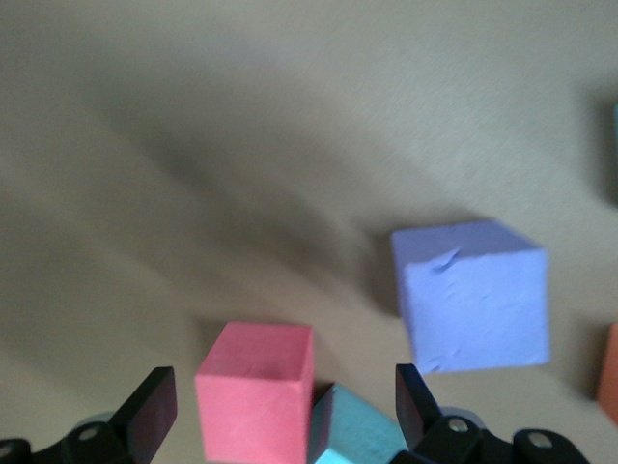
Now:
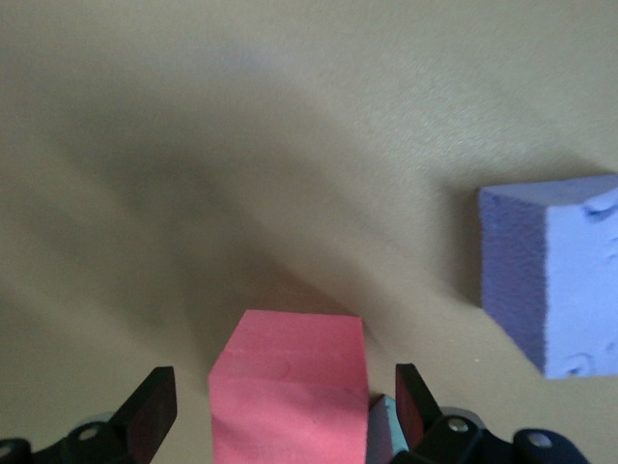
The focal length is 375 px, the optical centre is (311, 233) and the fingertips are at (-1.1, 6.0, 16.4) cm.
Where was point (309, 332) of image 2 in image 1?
[271, 340]
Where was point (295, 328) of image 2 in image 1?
[261, 337]
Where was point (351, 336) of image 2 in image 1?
[301, 343]
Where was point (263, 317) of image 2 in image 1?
[238, 328]
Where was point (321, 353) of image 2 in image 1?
[274, 356]
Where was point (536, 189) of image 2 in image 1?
[423, 238]
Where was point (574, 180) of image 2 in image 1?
[458, 226]
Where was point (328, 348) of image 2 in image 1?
[280, 352]
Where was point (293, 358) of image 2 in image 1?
[253, 360]
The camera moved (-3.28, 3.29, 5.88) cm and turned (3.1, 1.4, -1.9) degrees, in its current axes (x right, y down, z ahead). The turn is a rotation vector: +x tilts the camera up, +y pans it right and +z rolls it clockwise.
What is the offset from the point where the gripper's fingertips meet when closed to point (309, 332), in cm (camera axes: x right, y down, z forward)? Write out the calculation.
Same point in image 1: (271, 340)
Lens distortion: small
With the camera's turn undone = (271, 340) rotated by (-3.1, -1.4, 1.9) degrees = (257, 361)
Disparity in x = 257 - 309 = -52 px
Pixels from centre = 257 - 311 = -54 px
Depth = (focal length * move right - pixels from centre * move ahead) / disparity = (375 * (-3.28) - (-54) * 5.88) / (-52) = (-1230 - (-317.52)) / (-52) = -912.48 / (-52) = 17.5 cm
Right of the camera = (x - centre x) * depth / focal length = (309 - 311) * 17.5 / 375 = -0.1 cm
Down from the camera = (y - centre y) * depth / focal length = (332 - 233) * 17.5 / 375 = 4.6 cm
Offset = (right, down, depth) - fingertips = (-0.1, 4.6, 17.5) - (-1.1, 6.0, 16.4) = (1.0, -1.4, 1.1) cm
Between the fingers? maybe
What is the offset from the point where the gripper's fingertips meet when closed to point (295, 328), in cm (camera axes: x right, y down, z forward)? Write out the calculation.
Same point in image 1: (261, 337)
Lens distortion: small
With the camera's turn undone = (261, 337) rotated by (-3.1, -1.4, 1.9) degrees = (247, 358)
Disparity in x = 247 - 295 = -48 px
Pixels from centre = 247 - 311 = -64 px
Depth = (focal length * move right - pixels from centre * move ahead) / disparity = (375 * (-3.28) - (-64) * 5.88) / (-48) = (-1230 - (-376.32)) / (-48) = -853.68 / (-48) = 17.8 cm
Right of the camera = (x - centre x) * depth / focal length = (295 - 311) * 17.8 / 375 = -0.8 cm
Down from the camera = (y - centre y) * depth / focal length = (328 - 233) * 17.8 / 375 = 4.5 cm
Offset = (right, down, depth) - fingertips = (-0.8, 4.5, 17.8) - (-1.1, 6.0, 16.4) = (0.3, -1.5, 1.4) cm
Between the fingers? no
